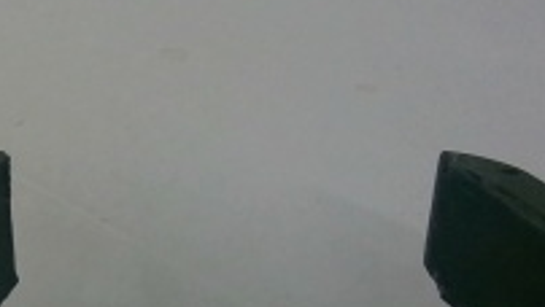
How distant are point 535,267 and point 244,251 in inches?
2.96

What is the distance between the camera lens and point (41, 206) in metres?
0.146

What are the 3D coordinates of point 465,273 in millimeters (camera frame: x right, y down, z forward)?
(28, 18, 95)

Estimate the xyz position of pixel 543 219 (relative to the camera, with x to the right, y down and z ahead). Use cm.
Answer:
(3.4, 0.8, 8.2)

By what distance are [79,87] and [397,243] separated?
103 millimetres

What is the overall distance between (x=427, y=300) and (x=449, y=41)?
0.327 feet

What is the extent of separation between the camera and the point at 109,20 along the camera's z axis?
7.89 inches

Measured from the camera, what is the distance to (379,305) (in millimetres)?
139

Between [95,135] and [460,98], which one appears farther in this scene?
[460,98]

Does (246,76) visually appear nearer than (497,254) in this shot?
No

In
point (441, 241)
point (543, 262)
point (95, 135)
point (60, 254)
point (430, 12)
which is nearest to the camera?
point (543, 262)

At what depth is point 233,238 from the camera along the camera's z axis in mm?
147

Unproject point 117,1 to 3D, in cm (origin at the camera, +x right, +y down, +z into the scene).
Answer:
(-5.7, -5.6, 20.8)

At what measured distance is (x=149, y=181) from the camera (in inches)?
6.11

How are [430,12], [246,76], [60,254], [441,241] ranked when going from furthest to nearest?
1. [430,12]
2. [246,76]
3. [60,254]
4. [441,241]

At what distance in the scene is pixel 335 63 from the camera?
0.195 meters

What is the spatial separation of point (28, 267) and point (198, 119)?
65 mm

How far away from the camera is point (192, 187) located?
156 millimetres

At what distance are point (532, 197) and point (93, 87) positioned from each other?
0.429ft

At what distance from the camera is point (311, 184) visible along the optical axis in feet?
0.528

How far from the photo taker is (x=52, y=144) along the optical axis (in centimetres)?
16.0

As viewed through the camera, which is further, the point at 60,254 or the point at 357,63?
the point at 357,63
